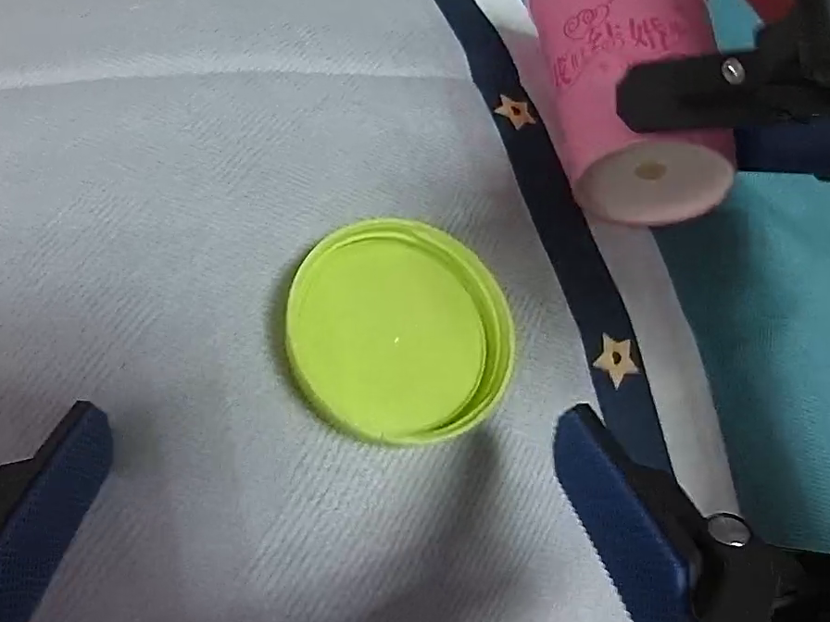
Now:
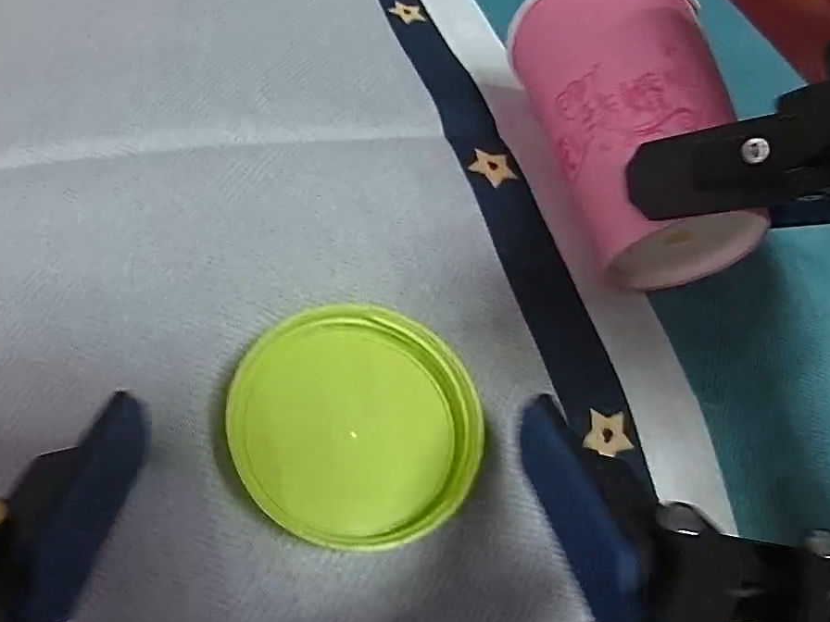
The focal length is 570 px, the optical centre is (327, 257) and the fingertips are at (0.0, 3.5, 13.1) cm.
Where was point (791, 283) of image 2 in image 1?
[774, 242]
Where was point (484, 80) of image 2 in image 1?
[507, 30]
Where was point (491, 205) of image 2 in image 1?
[514, 145]
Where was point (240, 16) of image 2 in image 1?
out of view
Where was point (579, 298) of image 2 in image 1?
[590, 233]
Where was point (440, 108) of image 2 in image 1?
[468, 54]
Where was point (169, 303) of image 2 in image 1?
[219, 215]
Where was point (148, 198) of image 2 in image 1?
[194, 117]
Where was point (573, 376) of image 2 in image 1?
[588, 303]
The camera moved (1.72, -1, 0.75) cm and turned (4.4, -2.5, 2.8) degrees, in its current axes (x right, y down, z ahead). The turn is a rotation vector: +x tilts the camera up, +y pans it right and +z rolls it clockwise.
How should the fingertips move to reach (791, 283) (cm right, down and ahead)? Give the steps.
Same point in image 1: (774, 242)
Lens distortion: too large to triangulate
Depth ≈ 16.5 cm
Right of the camera ≈ 17.8 cm
Down from the camera ≈ 1.0 cm
Offset = (right, down, depth) - fingertips = (17.8, 1.0, 16.5) - (0.0, 3.5, 13.1) = (17.8, -2.5, 3.4) cm
If I closed now, would that point be between the fingertips? no
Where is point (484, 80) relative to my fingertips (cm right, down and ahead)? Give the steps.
Same point in image 1: (507, 30)
Lens distortion: too large to triangulate
Depth ≈ 20.0 cm
Right of the camera ≈ 5.9 cm
Down from the camera ≈ -6.6 cm
Offset = (right, down, depth) - fingertips = (5.9, -6.6, 20.0) - (0.0, 3.5, 13.1) = (5.9, -10.1, 6.9) cm
If I closed now, would that point be between the fingertips? no
